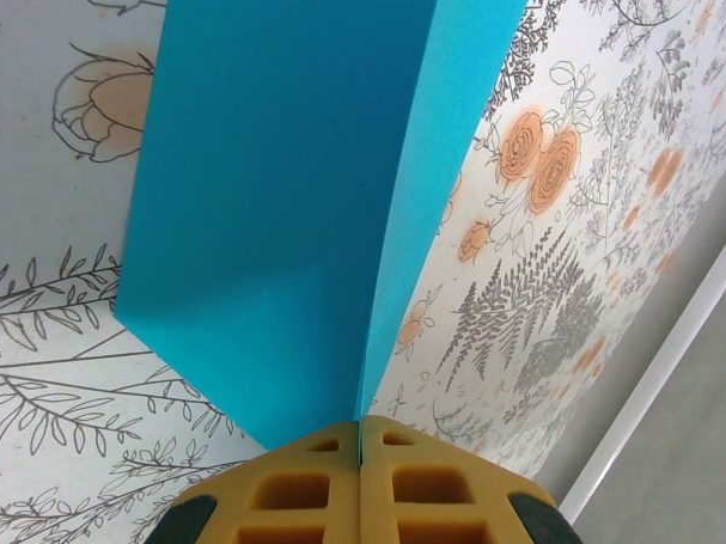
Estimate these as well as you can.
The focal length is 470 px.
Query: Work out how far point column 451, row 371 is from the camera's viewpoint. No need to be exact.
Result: It's 24 cm away.
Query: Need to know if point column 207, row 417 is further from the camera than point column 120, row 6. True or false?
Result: true
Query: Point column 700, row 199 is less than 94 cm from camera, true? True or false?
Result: true
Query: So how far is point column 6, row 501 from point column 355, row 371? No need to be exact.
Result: That's roughly 8 cm.
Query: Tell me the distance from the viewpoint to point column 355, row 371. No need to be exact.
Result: Roughly 8 cm.
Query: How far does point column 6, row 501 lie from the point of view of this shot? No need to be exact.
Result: I'd estimate 10 cm.
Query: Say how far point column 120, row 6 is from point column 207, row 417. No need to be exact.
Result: Around 10 cm.
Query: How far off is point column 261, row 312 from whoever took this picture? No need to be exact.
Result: Point column 261, row 312 sits about 9 cm away.
